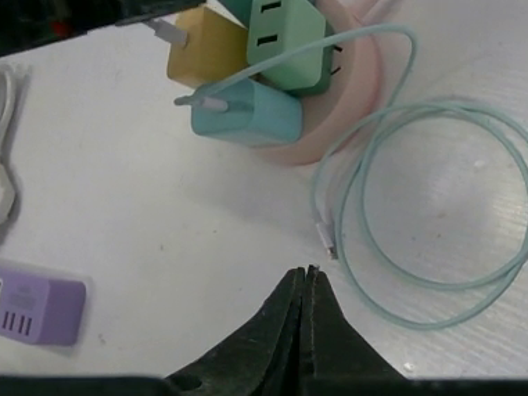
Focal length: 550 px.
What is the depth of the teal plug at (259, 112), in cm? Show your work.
True size ≈ 5.7 cm
Edges: (191, 112), (301, 112)
Size in the image = 301 - 191 = 110 px
Distance from the camera = focal length × true size / size in the image = 550 × 5.7 / 110 = 28.5 cm
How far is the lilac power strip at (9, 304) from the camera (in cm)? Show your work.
True size ≈ 4.9 cm
Edges: (3, 335), (16, 270)
Size in the image = √((16 - 3)² + (335 - 270)²) = 66 px
Distance from the camera = focal length × true size / size in the image = 550 × 4.9 / 66 = 40.8 cm
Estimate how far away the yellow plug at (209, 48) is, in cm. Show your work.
True size ≈ 4.0 cm
Edges: (203, 83), (217, 12)
Size in the image = √((217 - 203)² + (83 - 12)²) = 72 px
Distance from the camera = focal length × true size / size in the image = 550 × 4.0 / 72 = 30.6 cm
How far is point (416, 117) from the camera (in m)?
0.30
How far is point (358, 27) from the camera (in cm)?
29.5
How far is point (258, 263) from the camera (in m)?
0.33
